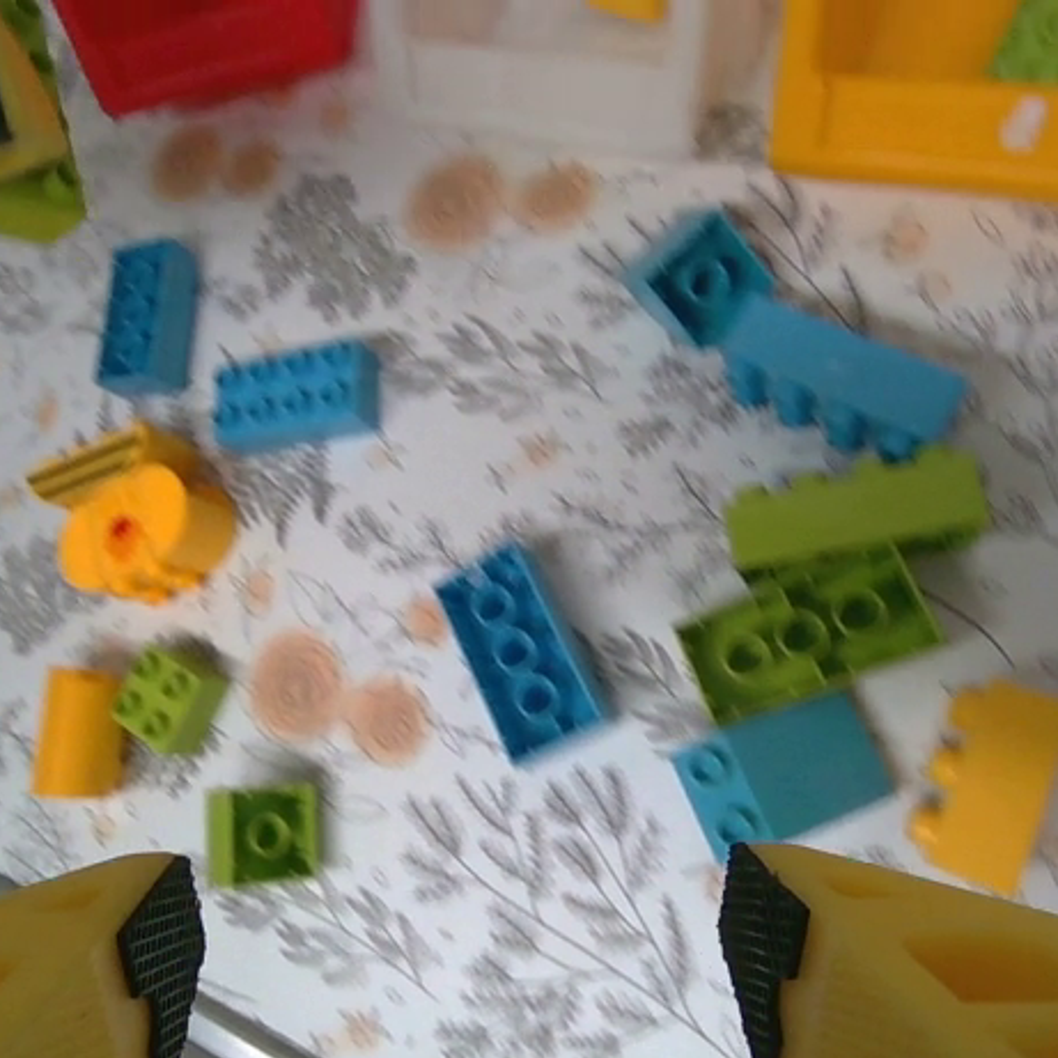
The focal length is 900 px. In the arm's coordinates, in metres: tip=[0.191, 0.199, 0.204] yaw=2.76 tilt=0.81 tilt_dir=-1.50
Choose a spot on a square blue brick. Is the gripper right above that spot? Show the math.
Square blue brick: pixel (781, 774)
Where the gripper would land: (702, 833)
Offset right in the picture ≈ 0.020 m
Offset up in the picture ≈ 0.015 m
Picture right, in the arm's axes = (cos(yaw), sin(yaw)) = (cos(2.76), sin(2.76)) = (-0.928, 0.372)
Picture up, in the arm's axes = (-sin(yaw), cos(yaw)) = (-0.372, -0.928)
Move = offset right × picture right + offset up × picture up = 0.020 × (-0.928, 0.372) + 0.015 × (-0.372, -0.928) = (-0.024, -0.006) m
Target = tip + move = (0.191, 0.199) + (-0.024, -0.006) = (0.167, 0.193) m
Length of the move = √((-0.024)² + (-0.006)²) = 0.025 m
Lined up (within 0.02 m)? 0.025 ≥ 0.02, so no
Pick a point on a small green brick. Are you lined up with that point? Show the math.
Small green brick: pixel (267, 827)
Where the gripper would land: (702, 833)
Offset right in the picture ≈ -0.146 m
Offset up in the picture ≈ 0.002 m
Picture right, in the arm's axes = (cos(yaw), sin(yaw)) = (cos(2.76), sin(2.76)) = (-0.928, 0.372)
Picture up, in the arm's axes = (-sin(yaw), cos(yaw)) = (-0.372, -0.928)
Move = offset right × picture right + offset up × picture up = -0.146 × (-0.928, 0.372) + 0.002 × (-0.372, -0.928) = (0.135, -0.056) m
Target = tip + move = (0.191, 0.199) + (0.135, -0.056) = (0.326, 0.143) m
Length of the move = √(0.135² + (-0.056)²) = 0.146 m
Lined up (within 0.02 m)? 0.146 ≥ 0.02, so no
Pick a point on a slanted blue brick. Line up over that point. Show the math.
Slanted blue brick: pixel (538, 682)
Where the gripper would land: (702, 833)
Offset right in the picture ≈ -0.049 m
Offset up in the picture ≈ 0.044 m
Picture right, in the arm's axes = (cos(yaw), sin(yaw)) = (cos(2.76), sin(2.76)) = (-0.928, 0.372)
Picture up, in the arm's axes = (-sin(yaw), cos(yaw)) = (-0.372, -0.928)
Move = offset right × picture right + offset up × picture up = -0.049 × (-0.928, 0.372) + 0.044 × (-0.372, -0.928) = (0.029, -0.059) m
Target = tip + move = (0.191, 0.199) + (0.029, -0.059) = (0.220, 0.140) m
Length of the move = √(0.029² + (-0.059)²) = 0.066 m
Lined up before moving (within 0.02 m)? 0.066 ≥ 0.02, so no
